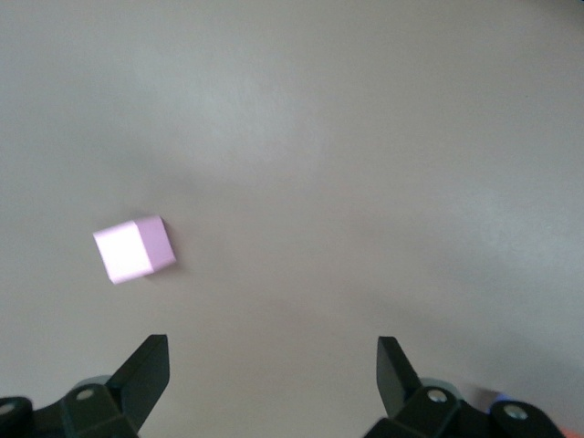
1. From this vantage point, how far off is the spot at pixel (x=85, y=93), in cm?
roughly 47.3 centimetres
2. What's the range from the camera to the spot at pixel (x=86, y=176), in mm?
roughly 489 millimetres
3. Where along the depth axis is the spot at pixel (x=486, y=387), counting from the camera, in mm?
roughly 446 millimetres
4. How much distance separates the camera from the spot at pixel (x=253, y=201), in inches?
roughly 18.0 inches
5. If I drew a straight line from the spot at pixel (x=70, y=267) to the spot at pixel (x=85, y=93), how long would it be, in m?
roughly 0.247 metres
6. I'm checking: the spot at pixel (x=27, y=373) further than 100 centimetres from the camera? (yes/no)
no
